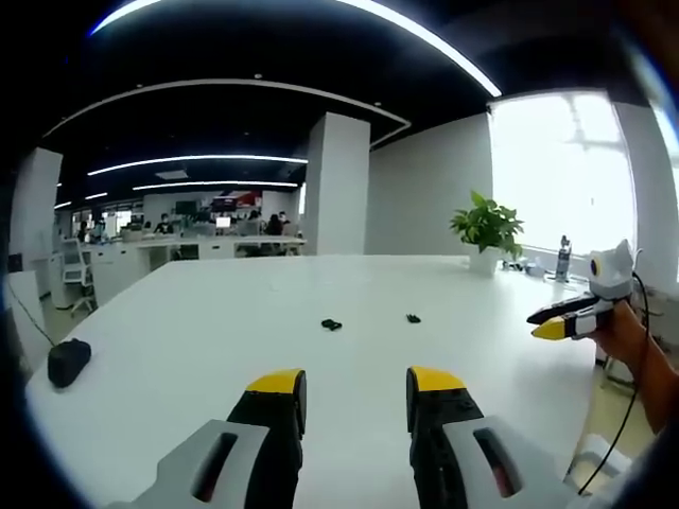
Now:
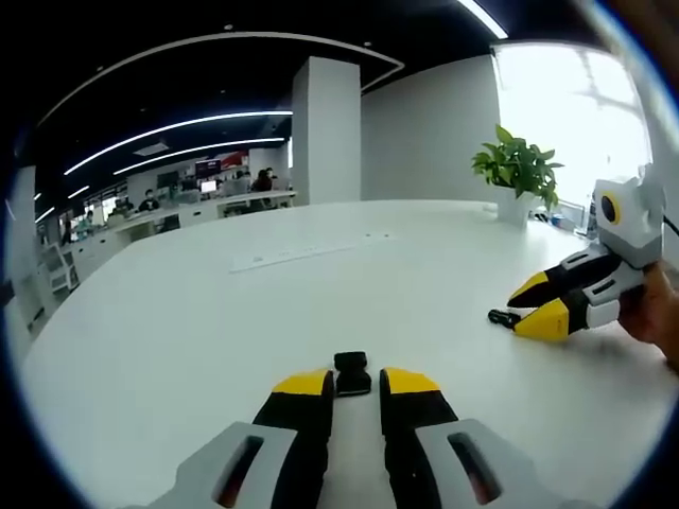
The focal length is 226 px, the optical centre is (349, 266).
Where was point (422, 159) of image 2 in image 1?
[422, 215]
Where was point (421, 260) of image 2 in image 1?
[382, 294]
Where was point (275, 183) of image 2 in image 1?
[286, 229]
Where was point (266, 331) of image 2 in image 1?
[297, 314]
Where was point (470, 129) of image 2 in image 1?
[465, 187]
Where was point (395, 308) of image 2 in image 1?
[357, 311]
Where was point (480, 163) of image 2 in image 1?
[456, 225]
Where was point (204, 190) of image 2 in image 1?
[218, 225]
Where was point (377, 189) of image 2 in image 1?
[379, 242]
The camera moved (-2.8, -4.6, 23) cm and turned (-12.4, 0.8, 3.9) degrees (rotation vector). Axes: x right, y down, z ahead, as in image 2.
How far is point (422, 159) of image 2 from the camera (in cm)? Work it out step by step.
In image 1: (422, 215)
Lens distortion: too large to triangulate
Estimated depth ≈ 249.7 cm
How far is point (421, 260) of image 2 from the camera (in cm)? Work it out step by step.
In image 1: (382, 294)
Lens distortion: small
Without the rotation = (382, 294) rotated by (12.4, -0.8, -3.9) degrees = (379, 243)
Parallax in x = 379 - 421 = -42 px
Pixels from centre = 379 - 349 = 30 px
Depth = (focal length · move right - pixels from centre · move ahead) / parallax = (226 · (-2.8) - 30 · 23) / (-42) = (-632.8 - 690) / (-42) = -1322.8 / (-42) = 31.5 cm
